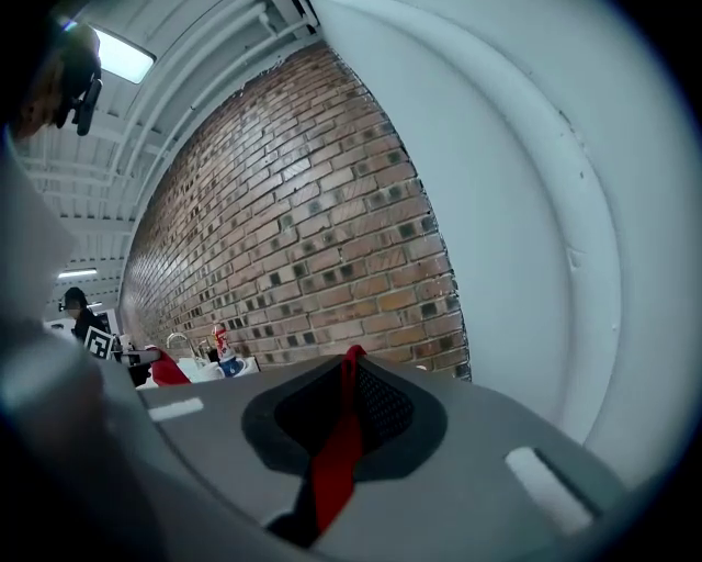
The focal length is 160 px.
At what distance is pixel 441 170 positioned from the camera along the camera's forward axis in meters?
0.40

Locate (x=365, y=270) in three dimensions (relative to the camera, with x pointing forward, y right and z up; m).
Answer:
(0.496, 0.044, 0.019)

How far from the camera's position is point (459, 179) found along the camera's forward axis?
38.7 cm

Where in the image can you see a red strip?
(336,454)

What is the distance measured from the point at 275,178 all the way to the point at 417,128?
0.53 meters

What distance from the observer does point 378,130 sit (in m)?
0.44

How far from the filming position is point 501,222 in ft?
1.20

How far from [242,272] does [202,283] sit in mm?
359

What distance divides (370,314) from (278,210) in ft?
1.60

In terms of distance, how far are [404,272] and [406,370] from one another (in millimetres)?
409

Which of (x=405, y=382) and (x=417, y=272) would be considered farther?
(x=417, y=272)

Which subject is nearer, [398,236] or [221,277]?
[398,236]

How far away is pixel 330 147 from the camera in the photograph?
0.49 meters

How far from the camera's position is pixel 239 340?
667mm

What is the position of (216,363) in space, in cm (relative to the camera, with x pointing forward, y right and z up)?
(54.5, -57.7, -37.3)

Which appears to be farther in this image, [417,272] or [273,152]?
[273,152]

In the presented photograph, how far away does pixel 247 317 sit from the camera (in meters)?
0.64

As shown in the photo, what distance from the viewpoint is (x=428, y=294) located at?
0.46 meters
